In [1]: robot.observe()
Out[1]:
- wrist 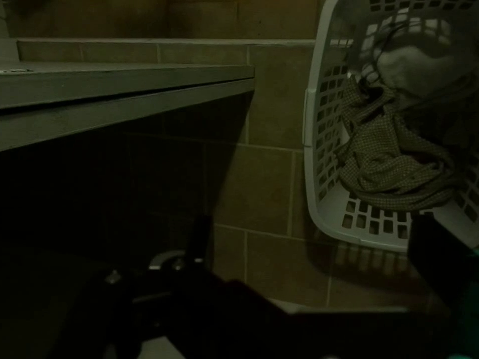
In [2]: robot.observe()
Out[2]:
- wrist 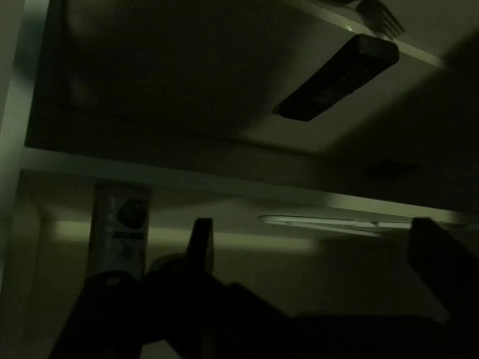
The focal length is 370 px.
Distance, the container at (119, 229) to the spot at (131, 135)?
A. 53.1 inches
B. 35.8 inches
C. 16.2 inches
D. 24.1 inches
C.
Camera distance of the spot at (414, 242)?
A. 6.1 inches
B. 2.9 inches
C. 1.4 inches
A.
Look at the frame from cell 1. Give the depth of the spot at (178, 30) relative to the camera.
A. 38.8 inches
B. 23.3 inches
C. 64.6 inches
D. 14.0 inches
C.
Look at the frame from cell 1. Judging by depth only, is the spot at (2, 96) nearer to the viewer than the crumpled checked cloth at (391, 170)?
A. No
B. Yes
B.
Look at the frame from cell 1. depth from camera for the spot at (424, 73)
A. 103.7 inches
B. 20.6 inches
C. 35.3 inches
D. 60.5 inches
C.
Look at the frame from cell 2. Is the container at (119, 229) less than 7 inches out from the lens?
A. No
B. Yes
A.
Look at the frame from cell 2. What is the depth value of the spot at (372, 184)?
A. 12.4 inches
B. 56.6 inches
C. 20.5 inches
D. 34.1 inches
D.
